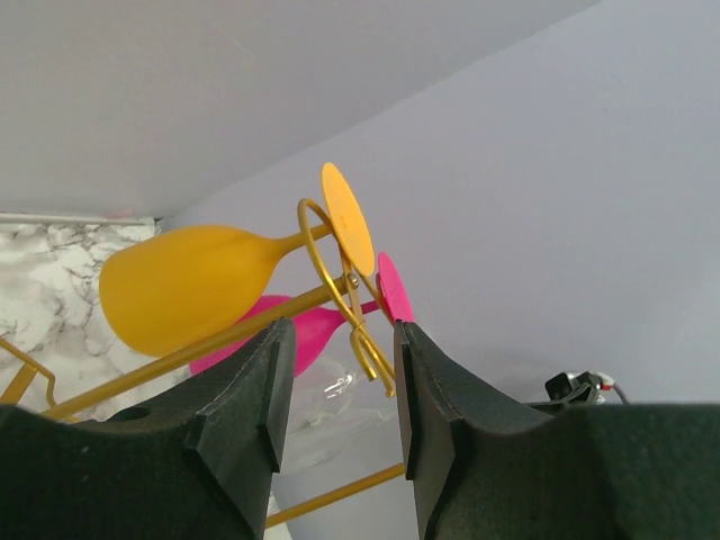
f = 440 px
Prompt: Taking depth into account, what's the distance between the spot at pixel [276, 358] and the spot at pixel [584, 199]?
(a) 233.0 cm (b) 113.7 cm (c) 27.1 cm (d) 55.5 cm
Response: (d)

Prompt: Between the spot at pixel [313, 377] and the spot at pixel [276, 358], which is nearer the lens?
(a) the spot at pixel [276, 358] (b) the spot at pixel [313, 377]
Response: (a)

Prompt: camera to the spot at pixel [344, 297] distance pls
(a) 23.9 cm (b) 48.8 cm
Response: (a)

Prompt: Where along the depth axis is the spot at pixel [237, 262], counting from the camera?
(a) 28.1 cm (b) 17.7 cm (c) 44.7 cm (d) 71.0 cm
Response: (a)

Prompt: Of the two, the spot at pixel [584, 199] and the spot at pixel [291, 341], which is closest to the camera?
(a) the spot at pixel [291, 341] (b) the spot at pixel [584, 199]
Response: (a)

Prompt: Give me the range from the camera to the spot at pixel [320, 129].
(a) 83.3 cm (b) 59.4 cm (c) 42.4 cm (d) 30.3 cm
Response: (b)

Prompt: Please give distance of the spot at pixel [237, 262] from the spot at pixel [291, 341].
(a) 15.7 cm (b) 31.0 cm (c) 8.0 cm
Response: (a)

